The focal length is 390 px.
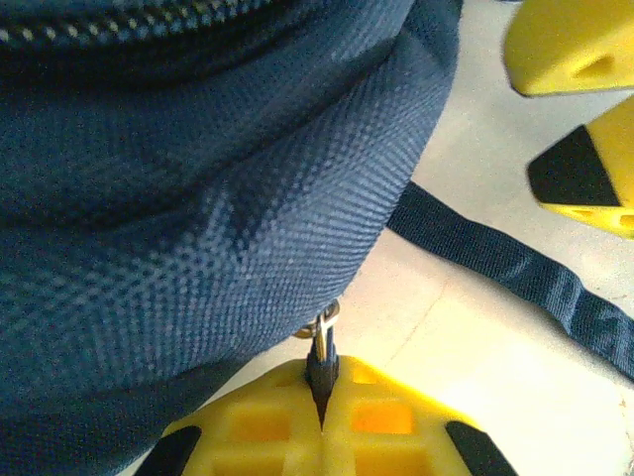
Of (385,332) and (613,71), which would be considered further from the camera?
(385,332)

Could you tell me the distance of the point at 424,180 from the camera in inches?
6.55

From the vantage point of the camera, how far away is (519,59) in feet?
0.237

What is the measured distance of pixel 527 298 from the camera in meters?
0.152

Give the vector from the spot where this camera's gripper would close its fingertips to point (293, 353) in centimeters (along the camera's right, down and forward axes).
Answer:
(-0.9, 0.3, 3.4)

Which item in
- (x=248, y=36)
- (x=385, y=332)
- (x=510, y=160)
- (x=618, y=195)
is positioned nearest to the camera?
(x=248, y=36)

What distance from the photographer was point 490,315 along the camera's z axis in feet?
0.494

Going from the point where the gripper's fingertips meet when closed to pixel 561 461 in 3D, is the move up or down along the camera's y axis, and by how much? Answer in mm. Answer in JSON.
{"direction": "down", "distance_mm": 44}

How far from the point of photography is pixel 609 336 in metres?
0.154

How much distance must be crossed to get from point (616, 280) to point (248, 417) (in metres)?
0.178

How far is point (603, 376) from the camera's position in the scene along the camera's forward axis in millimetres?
153

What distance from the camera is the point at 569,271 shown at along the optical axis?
0.157 m

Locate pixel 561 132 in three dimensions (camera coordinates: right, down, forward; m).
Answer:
(0.126, -0.054, 0.199)

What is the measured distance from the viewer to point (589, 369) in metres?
0.152

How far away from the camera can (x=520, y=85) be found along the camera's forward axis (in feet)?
0.236

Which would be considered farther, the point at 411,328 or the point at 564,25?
the point at 411,328

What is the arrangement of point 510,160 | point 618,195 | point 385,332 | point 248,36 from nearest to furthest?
1. point 248,36
2. point 618,195
3. point 385,332
4. point 510,160

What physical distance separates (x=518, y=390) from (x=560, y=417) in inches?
0.73

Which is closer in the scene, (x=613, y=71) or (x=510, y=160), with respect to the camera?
(x=613, y=71)

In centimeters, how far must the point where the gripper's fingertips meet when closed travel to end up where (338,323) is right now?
4.2

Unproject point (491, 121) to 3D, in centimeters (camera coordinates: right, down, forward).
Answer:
(8.5, -5.7, 19.0)

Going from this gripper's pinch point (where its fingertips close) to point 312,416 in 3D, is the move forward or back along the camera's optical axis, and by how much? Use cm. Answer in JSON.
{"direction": "back", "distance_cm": 2.7}

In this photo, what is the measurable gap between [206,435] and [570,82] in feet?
0.272

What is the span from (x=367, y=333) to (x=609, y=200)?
8.3 cm

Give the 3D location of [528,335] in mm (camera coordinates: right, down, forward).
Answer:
(83, 38, 151)

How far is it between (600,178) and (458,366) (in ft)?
0.250
